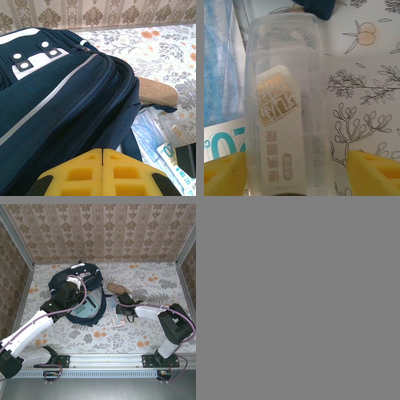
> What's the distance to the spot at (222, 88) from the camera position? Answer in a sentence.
It's about 105mm away.
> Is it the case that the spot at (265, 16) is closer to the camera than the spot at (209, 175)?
no
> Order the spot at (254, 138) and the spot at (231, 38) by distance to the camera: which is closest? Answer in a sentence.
The spot at (254, 138) is the nearer one.
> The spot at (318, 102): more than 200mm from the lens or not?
no
